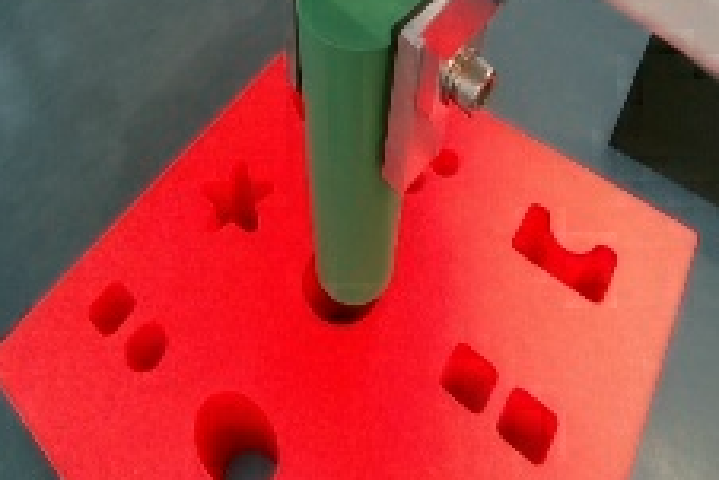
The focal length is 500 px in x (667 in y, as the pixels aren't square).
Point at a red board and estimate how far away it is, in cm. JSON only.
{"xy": [466, 443], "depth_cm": 18.7}
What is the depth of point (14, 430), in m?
0.252
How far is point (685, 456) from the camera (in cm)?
22.9
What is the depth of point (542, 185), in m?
0.247
